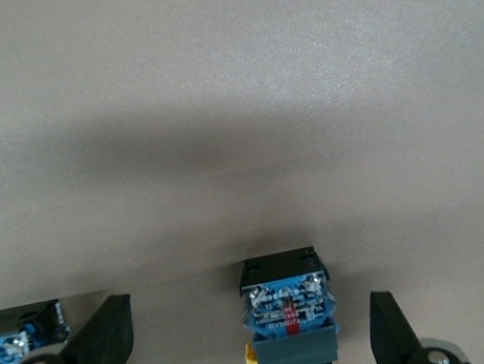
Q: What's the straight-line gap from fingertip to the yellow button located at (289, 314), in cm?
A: 1.6 centimetres
